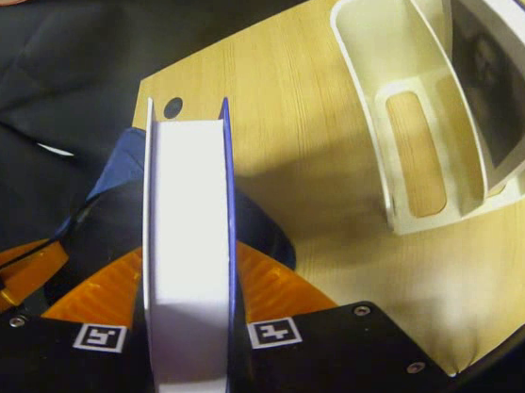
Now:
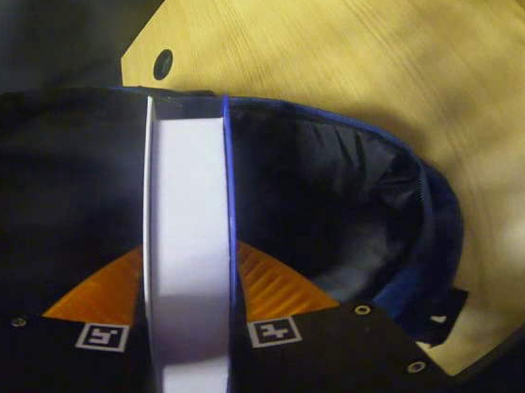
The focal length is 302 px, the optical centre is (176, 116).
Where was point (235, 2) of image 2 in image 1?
[237, 87]
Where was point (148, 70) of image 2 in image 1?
[160, 108]
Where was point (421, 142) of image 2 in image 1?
[294, 219]
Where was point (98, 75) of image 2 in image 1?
[118, 86]
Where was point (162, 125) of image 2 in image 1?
moved
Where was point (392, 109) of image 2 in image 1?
[288, 196]
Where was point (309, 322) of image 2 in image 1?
on the gripper
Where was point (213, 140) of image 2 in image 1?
moved
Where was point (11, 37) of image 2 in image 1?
[68, 45]
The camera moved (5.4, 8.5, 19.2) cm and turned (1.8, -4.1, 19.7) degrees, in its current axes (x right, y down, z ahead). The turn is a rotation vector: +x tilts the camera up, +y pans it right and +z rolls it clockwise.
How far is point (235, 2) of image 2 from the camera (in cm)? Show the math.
In image 1: (237, 87)
Lens distortion: too large to triangulate
Depth by eye ≈ 38.0 cm
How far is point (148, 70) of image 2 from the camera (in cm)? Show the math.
In image 1: (160, 108)
Lens distortion: too large to triangulate
Depth by eye ≈ 55.2 cm
